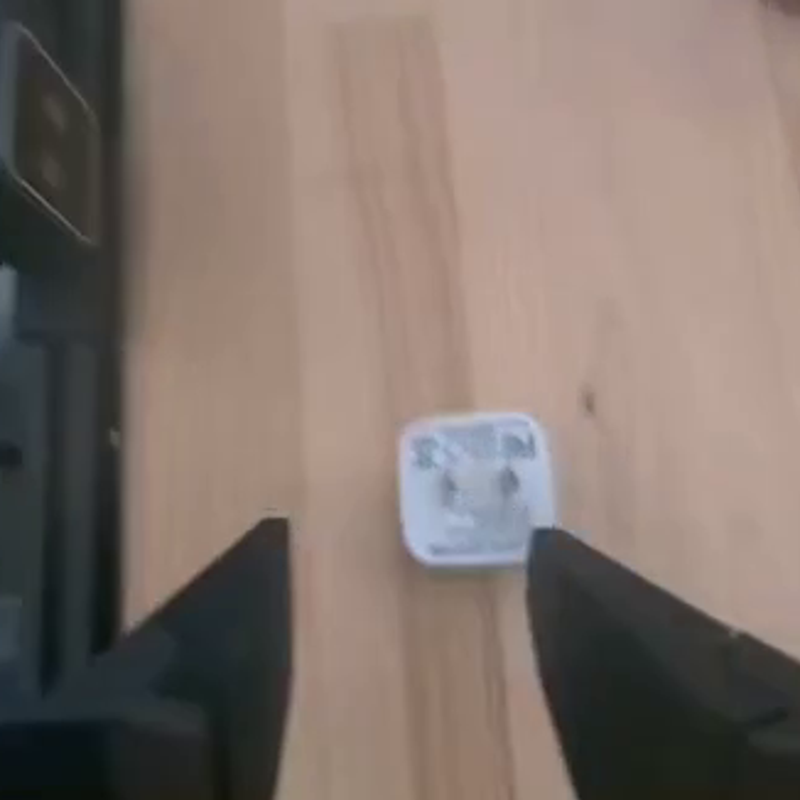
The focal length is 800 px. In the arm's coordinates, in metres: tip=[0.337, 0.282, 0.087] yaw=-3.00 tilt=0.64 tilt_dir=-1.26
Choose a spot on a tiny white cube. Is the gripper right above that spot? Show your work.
Tiny white cube: at (477, 487)
Spot straight below the gripper: (442, 614)
Gap right in the picture ≈ 0.008 m
Gap up in the picture ≈ 0.024 m
Picture right, in the arm's axes = (cos(yaw), sin(yaw)) = (cos(-3.00), sin(-3.00)) = (-0.990, -0.141)
Picture up, in the arm's axes = (-sin(yaw), cos(yaw)) = (0.141, -0.990)
Move = gap right × picture right + gap up × picture up = 0.008 × (-0.990, -0.141) + 0.024 × (0.141, -0.990) = (-0.005, -0.025) m
Goal = tip + move = (0.337, 0.282) + (-0.005, -0.025) = (0.332, 0.257) m
Length of the move = √((-0.005)² + (-0.025)²) = 0.025 m
Lined up (within 0.02 m)? 0.025 ≥ 0.02, so no
